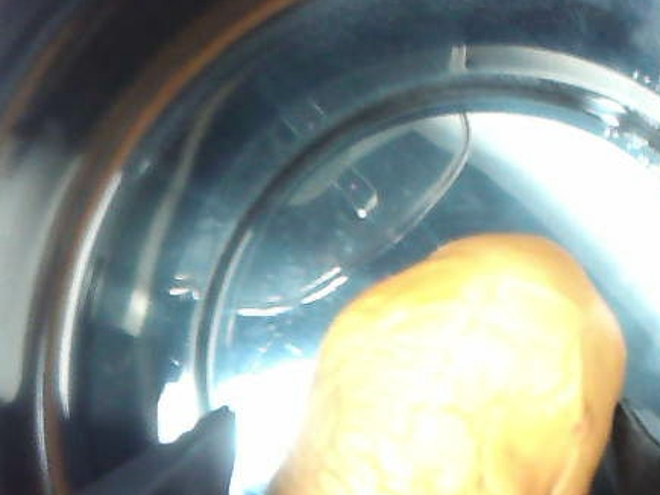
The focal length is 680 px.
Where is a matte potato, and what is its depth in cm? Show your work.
Location: (443, 445)
Endpoints: (306, 410), (587, 488)
Apparent size = √((587 − 306)² + (488 − 410)²) = 292 px
Physical size ≈ 4.0 cm
Depth = focal length × physical size ÷ apparent size = 680 × 4.0 ÷ 292 = 9.3 cm
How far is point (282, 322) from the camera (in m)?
0.172
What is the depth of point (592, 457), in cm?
9.6
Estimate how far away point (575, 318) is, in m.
0.097
